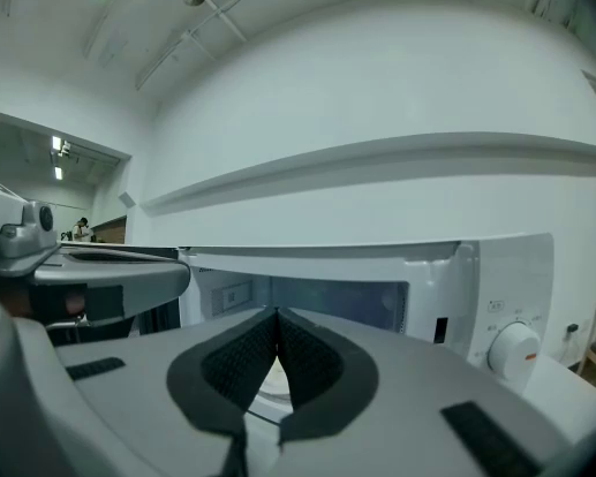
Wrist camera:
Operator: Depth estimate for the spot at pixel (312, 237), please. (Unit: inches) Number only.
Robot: 37
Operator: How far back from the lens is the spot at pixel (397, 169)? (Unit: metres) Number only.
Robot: 0.80
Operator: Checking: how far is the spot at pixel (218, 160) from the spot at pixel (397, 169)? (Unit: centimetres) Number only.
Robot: 111
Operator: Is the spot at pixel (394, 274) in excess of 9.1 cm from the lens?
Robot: yes
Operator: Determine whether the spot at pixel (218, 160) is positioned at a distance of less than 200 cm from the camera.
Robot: yes
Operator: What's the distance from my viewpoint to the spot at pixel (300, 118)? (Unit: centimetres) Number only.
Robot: 84
